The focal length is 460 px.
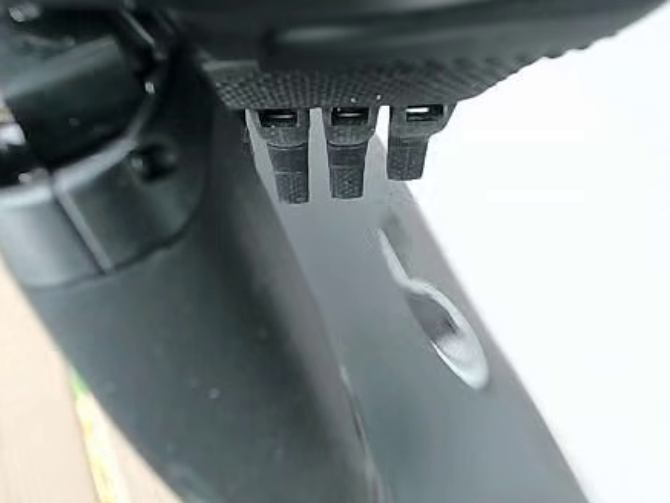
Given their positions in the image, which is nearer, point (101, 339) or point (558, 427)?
point (101, 339)

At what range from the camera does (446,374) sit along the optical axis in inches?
22.67

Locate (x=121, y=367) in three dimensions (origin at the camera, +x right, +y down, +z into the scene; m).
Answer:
(-0.030, 0.017, 0.062)

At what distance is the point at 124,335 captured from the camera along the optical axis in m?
0.060

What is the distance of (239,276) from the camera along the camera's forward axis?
6.6 cm

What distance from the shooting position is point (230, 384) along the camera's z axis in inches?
2.75

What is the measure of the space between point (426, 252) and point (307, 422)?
0.602m

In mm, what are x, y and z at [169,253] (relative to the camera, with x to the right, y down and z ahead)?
(-22, 0, 58)

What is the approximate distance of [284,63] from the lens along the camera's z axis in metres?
0.063

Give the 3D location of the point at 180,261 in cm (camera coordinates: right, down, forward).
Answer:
(-2.1, 0.1, 5.9)

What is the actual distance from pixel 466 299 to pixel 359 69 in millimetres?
600

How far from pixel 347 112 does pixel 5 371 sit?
27.3 centimetres

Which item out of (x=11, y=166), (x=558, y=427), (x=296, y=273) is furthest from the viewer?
(x=558, y=427)

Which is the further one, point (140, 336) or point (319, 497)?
point (319, 497)

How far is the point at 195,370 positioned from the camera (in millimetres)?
66

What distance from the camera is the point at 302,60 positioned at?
6.1 centimetres

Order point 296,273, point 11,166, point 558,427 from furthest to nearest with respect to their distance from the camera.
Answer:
point 558,427 > point 296,273 > point 11,166

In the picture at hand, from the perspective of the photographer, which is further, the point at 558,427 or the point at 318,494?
the point at 558,427

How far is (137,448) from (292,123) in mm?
89

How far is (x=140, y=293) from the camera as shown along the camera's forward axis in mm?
58

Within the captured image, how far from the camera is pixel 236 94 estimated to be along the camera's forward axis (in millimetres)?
79

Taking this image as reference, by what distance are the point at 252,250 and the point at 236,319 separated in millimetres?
11

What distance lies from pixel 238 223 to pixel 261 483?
0.049 meters
